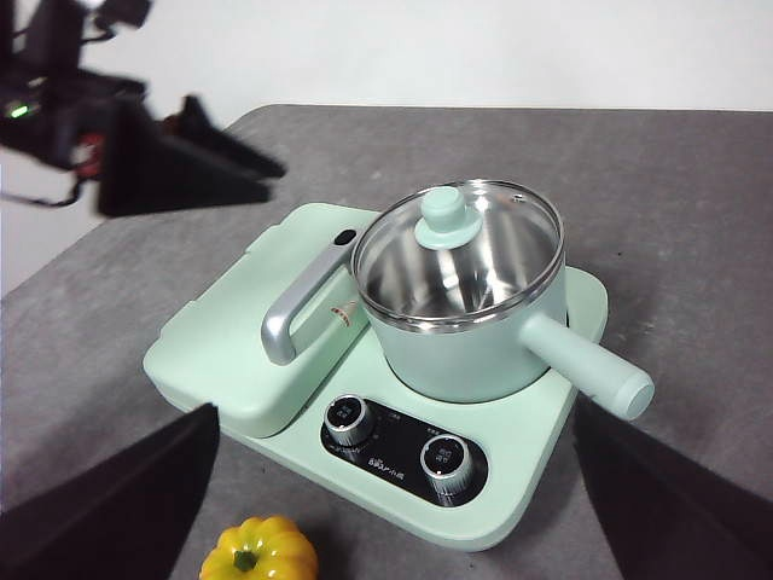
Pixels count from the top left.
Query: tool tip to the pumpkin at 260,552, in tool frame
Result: Left 9.1 cm / down 22.5 cm / forward 17.3 cm.
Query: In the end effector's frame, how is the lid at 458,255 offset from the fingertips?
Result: Right 4.4 cm / down 4.7 cm / forward 26.8 cm.
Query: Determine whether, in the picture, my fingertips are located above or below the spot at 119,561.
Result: Above.
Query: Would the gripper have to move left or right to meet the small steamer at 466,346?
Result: Right.
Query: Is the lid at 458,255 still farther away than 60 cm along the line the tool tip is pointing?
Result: Nope.
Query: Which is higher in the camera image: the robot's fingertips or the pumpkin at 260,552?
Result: The robot's fingertips.
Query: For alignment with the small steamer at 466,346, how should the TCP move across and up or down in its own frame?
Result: Right 4.6 cm / down 9.2 cm.
